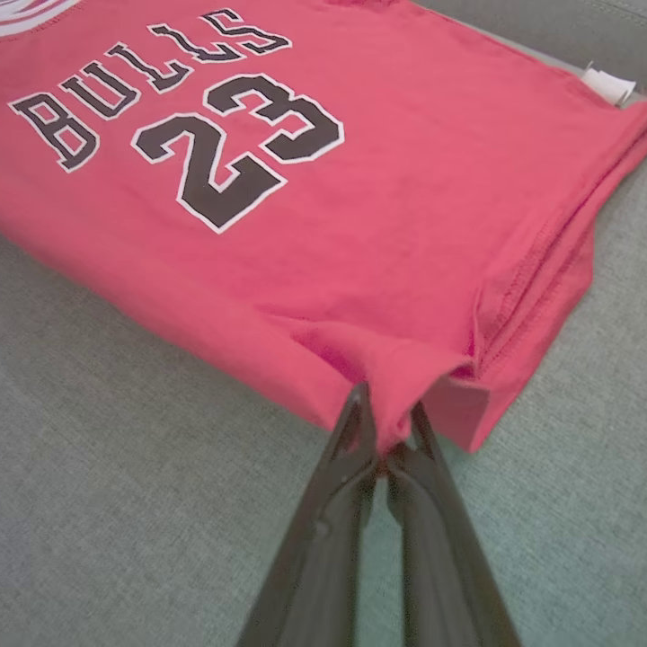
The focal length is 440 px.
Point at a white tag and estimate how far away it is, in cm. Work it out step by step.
Location: (613, 88)
Edges: (581, 76), (630, 96)
Apparent span = sqrt((630 - 581)**2 + (96 - 76)**2) = 53 px
Actual span ~ 3.0 cm
Depth = focal length * actual span / apparent span = 440 * 3.0 / 53 = 24.9 cm
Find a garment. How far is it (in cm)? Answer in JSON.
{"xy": [314, 176], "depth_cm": 21.1}
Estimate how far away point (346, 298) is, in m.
0.181
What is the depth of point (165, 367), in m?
0.176
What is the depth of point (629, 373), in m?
0.179
